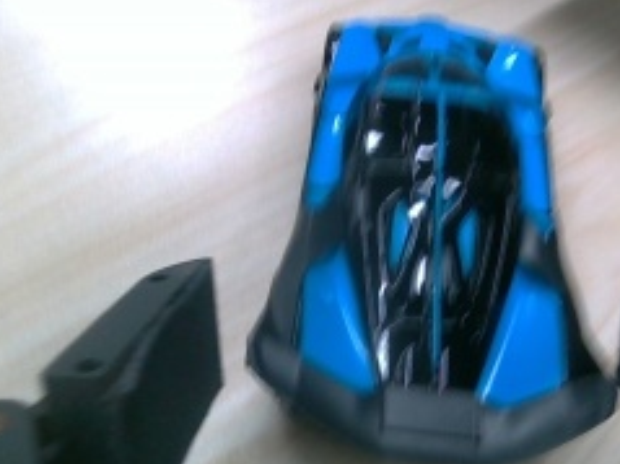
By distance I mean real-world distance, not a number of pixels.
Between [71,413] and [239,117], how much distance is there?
5.26 inches

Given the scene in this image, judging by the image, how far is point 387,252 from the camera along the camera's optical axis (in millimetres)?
119

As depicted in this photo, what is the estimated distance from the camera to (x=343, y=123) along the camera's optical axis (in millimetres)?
144

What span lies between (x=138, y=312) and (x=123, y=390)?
1.5 cm

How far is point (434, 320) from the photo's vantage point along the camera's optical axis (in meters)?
0.109

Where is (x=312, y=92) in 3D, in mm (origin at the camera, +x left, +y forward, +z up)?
(-1, 191, 47)

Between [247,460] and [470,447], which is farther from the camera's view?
[247,460]

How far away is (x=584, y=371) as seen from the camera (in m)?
0.103

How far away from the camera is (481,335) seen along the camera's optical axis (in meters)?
0.107

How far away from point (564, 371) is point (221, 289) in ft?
0.279

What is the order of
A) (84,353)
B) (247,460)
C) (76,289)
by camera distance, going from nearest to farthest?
1. (84,353)
2. (247,460)
3. (76,289)

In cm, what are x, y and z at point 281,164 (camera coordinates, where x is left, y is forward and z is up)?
(0.8, 17.3, 2.0)

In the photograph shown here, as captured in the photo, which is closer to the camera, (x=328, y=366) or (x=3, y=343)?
(x=328, y=366)

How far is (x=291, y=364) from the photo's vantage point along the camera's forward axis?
0.104m

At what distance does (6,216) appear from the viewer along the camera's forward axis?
0.525 ft

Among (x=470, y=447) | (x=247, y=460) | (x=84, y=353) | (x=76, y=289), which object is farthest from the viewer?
(x=76, y=289)

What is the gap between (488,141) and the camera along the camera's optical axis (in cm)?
13.4

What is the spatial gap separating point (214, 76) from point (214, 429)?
0.389 ft

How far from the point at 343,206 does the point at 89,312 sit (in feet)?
0.226

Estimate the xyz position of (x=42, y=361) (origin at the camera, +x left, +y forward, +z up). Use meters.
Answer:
(0.062, 0.136, -0.030)

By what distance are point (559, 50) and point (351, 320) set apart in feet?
0.519

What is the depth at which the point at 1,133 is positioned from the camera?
7.00 inches
